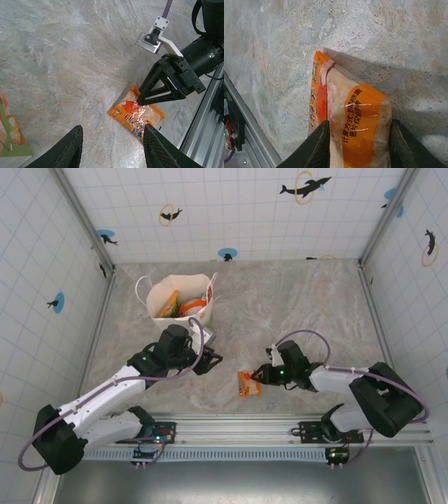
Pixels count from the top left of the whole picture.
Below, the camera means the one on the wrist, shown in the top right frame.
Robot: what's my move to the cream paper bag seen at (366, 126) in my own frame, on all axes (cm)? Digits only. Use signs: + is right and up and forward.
(0.3, 1.2, -0.9)
